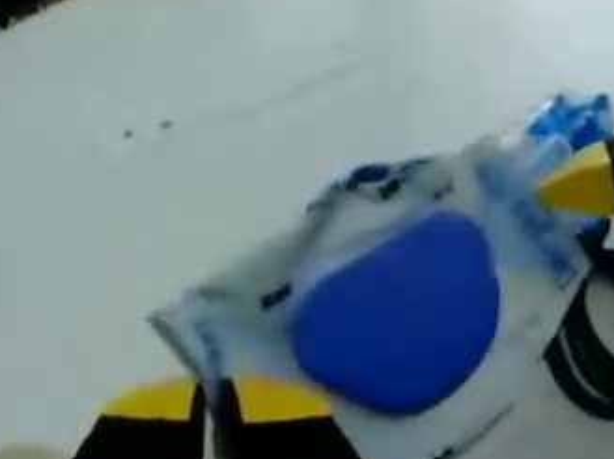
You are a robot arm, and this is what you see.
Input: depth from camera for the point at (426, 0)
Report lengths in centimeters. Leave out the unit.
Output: 45.7
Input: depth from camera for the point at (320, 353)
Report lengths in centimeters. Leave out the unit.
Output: 14.5
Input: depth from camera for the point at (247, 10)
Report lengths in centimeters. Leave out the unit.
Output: 44.2
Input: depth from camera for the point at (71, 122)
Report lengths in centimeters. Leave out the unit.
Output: 31.1
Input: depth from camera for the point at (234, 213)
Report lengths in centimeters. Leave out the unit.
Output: 24.1
